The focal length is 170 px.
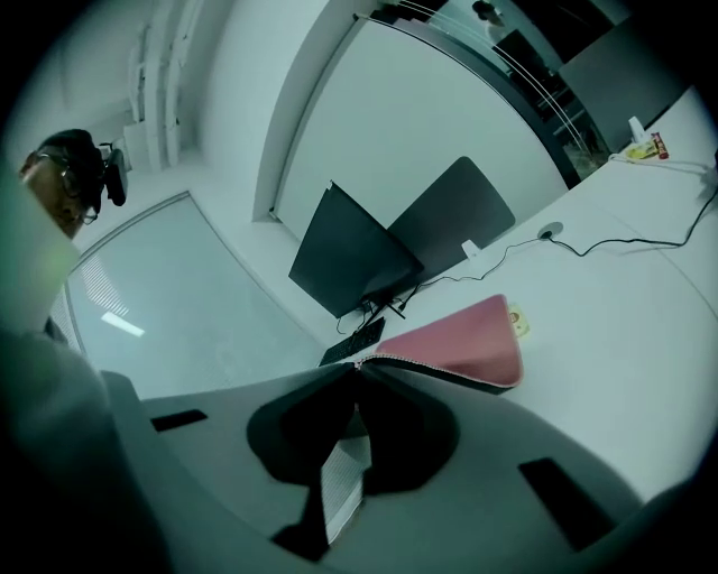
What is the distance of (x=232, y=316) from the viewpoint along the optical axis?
0.80m

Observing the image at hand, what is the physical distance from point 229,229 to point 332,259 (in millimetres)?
912

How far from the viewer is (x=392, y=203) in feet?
2.37

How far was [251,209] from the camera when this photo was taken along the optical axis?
1013 millimetres

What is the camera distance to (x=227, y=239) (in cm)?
94.3

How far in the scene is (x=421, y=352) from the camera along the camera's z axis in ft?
1.18

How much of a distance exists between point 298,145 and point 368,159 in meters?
0.44

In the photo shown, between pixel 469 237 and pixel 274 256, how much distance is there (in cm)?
111.8

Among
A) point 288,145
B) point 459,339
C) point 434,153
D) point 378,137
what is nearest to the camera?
point 459,339

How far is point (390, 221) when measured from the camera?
77.8 cm

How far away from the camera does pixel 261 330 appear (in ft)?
2.83

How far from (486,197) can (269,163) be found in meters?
1.06

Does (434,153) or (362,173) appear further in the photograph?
(362,173)

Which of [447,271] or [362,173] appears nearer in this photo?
[447,271]

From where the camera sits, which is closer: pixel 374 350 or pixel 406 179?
pixel 374 350

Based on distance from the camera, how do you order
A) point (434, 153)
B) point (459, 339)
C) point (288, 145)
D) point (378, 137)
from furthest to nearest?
point (288, 145)
point (378, 137)
point (434, 153)
point (459, 339)

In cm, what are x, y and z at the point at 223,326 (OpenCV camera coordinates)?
(-73.6, 24.0, 75.4)

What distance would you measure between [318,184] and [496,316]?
3.180ft

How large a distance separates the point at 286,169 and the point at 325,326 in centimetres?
102.4

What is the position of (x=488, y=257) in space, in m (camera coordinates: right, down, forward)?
(0.368, -0.072, 0.415)

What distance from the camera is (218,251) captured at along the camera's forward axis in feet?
2.92

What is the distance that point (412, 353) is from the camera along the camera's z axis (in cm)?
38.1

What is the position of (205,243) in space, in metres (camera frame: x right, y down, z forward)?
(-0.998, -0.251, 0.858)
